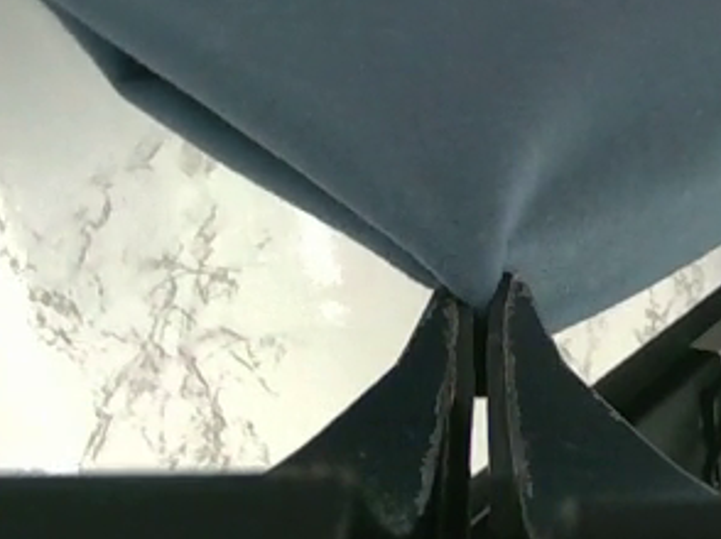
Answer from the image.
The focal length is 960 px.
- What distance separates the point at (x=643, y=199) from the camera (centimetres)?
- 16.4 cm
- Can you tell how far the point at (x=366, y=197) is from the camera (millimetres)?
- 154 mm
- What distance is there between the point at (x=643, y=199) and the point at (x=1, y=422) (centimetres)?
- 19.4 cm
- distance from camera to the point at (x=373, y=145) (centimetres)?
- 16.1 cm
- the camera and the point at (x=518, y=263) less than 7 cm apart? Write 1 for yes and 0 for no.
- 0
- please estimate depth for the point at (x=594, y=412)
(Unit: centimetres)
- 9.1 cm
